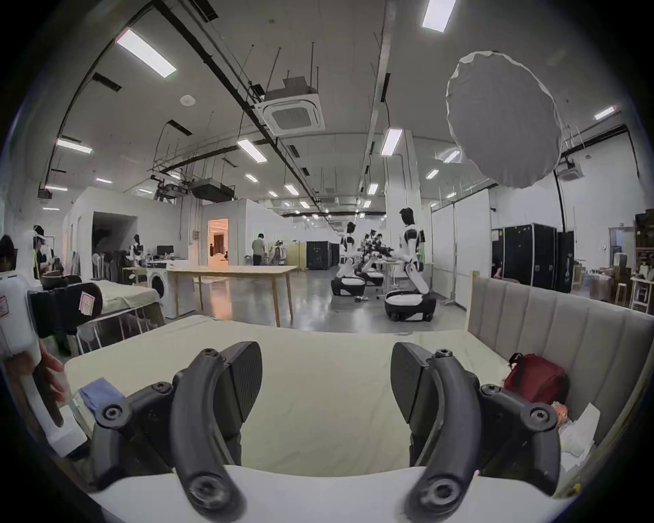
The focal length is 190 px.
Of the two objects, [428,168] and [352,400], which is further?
[428,168]

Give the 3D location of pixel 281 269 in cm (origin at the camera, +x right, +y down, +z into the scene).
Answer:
(-53.4, 9.5, 220.8)

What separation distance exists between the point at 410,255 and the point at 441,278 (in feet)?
5.50

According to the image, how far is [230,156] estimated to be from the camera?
694.2cm

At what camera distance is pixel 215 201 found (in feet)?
22.51

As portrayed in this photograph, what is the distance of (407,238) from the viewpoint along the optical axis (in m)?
2.36

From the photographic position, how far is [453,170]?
713.0 centimetres

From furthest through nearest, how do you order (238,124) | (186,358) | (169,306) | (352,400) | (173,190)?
(173,190), (238,124), (169,306), (186,358), (352,400)

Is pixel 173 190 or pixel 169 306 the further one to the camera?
pixel 173 190

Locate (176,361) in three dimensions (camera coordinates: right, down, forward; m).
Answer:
(-0.695, 0.461, 0.632)

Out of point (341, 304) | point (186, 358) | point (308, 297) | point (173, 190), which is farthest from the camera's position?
point (173, 190)

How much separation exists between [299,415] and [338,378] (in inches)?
9.46

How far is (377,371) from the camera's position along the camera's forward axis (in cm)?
69.5

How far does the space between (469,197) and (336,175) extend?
25.355 ft

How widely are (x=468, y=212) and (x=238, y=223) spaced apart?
7.35m

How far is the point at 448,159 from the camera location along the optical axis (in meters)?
6.37

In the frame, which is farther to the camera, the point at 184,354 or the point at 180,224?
the point at 180,224

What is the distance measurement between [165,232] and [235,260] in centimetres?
326.0

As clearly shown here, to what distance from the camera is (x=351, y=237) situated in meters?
3.90

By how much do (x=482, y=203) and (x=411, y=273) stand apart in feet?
4.73

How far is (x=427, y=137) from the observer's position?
557.3cm

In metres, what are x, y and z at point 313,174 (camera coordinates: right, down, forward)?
(-0.694, -4.391, 9.045)

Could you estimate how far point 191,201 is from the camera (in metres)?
6.51
